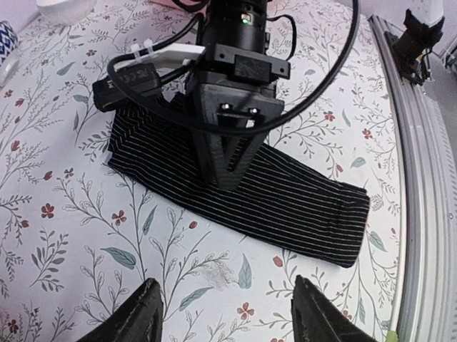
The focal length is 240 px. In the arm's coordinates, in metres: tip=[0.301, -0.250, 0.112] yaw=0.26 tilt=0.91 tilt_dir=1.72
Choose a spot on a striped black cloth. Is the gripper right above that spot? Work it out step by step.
Striped black cloth: at (286, 206)
Going straight down, the gripper lands at: (208, 284)
Error right in the picture ≈ 0.072 m
Error up in the picture ≈ 0.071 m
Picture right, in the arm's axes = (cos(yaw), sin(yaw)) = (cos(0.26), sin(0.26)) = (0.966, 0.257)
Picture up, in the arm's axes = (-sin(yaw), cos(yaw)) = (-0.257, 0.966)
Move = error right × picture right + error up × picture up = 0.072 × (0.966, 0.257) + 0.071 × (-0.257, 0.966) = (0.051, 0.087) m
Target = tip + move = (0.301, -0.250) + (0.051, 0.087) = (0.352, -0.163) m
Distance to move = √(0.051² + 0.087²) = 0.101 m
Lined up (within 0.02 m)? 0.101 ≥ 0.02, so no
